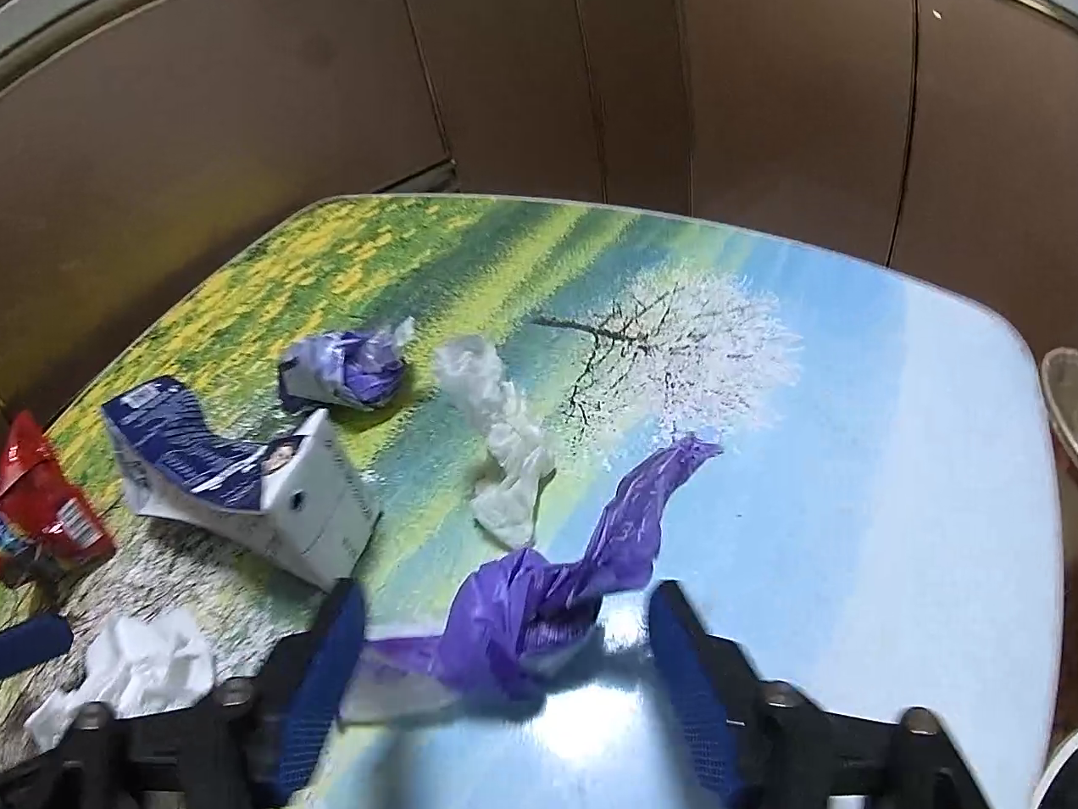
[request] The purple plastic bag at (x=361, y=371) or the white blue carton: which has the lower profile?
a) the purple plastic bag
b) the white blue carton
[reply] a
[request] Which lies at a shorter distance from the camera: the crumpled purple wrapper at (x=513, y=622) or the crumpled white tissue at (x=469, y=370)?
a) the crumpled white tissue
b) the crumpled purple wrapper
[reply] b
